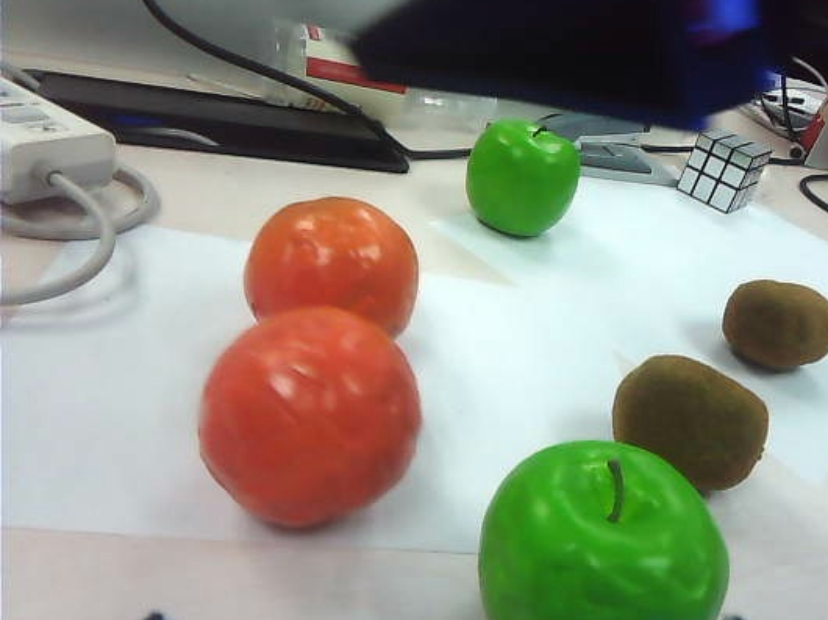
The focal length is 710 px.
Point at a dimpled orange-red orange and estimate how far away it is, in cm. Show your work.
Location: (328, 250)
Opposite edges: (250, 252), (417, 272)
Size in pixels = sqrt((417 - 250)^2 + (272 - 252)^2) = 168 px
Real size ≈ 7.3 cm
Depth = focal length * real size / size in pixels = 710 * 7.3 / 168 = 30.9 cm
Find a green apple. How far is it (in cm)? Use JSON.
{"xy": [605, 559], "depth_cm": 20.5}
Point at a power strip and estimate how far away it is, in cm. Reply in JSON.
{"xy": [42, 138], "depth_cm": 35.4}
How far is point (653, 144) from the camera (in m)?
0.803
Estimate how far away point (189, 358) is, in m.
0.321
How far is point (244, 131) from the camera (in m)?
0.513
